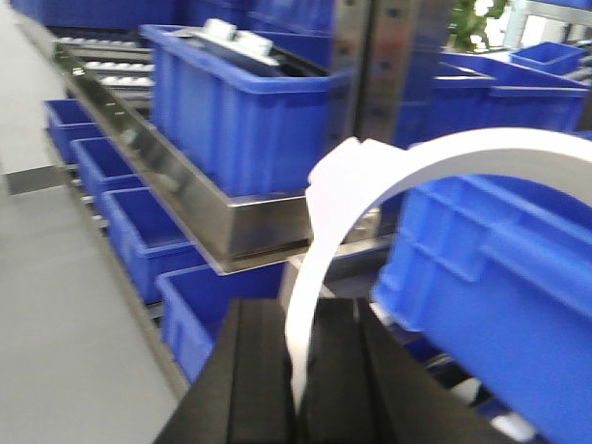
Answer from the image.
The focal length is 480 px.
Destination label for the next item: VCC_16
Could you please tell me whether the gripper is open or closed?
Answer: Closed
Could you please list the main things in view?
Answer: In view are a curved white band, black gripper fingers, several blue bins, metal framework and a grey floor.
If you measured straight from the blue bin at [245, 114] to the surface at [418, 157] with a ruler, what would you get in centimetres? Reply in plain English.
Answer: My estimate is 48.2 centimeters.
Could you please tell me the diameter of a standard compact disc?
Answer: 12 centimetres
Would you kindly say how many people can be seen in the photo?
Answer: There are no people visible in the photo.
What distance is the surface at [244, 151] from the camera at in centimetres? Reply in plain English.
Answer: The surface at [244, 151] sits about 59.0 centimeters away.
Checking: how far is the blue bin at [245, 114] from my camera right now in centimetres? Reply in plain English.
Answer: It's roughly 57.1 centimeters from the lens.
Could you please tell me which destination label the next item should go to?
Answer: The next item should go to VCC_16.
